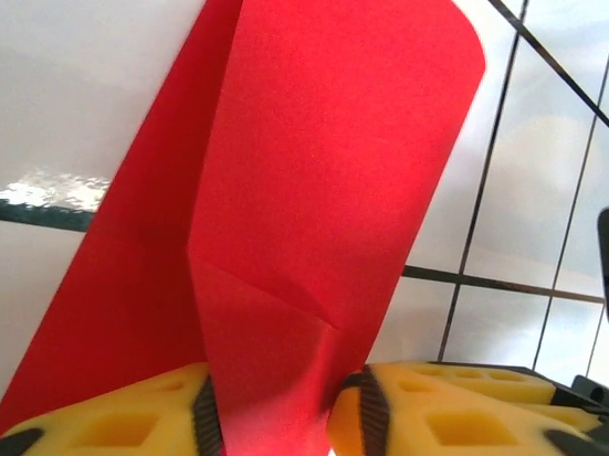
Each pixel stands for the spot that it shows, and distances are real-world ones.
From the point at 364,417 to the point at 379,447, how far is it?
0.049 ft

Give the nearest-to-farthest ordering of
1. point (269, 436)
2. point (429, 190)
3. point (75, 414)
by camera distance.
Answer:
point (75, 414) → point (269, 436) → point (429, 190)

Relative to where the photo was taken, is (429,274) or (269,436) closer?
(269,436)

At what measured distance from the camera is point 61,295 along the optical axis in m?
0.079

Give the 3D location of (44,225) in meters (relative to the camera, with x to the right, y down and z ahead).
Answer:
(-0.046, 0.000, 0.076)

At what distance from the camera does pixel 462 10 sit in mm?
144

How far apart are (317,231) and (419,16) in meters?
0.072

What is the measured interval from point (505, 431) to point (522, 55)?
0.157m

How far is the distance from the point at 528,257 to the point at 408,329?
0.303 feet

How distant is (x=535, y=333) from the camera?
0.765ft

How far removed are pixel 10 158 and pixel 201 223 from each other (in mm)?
37

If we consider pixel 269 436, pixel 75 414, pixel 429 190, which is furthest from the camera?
pixel 429 190

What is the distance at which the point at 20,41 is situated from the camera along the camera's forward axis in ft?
0.225

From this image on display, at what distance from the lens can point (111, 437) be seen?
0.070 m

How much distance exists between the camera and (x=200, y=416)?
0.077 metres

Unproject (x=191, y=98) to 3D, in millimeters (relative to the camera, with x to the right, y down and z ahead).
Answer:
(-23, -27, 89)

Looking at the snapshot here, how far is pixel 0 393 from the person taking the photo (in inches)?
2.97

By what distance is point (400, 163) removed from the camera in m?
0.135

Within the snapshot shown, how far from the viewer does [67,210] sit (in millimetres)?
78

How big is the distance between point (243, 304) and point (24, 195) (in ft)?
0.163

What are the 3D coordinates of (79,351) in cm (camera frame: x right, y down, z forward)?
(-4.3, 2.4, 8.1)

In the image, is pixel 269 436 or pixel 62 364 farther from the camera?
pixel 269 436

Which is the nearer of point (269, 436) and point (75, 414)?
point (75, 414)
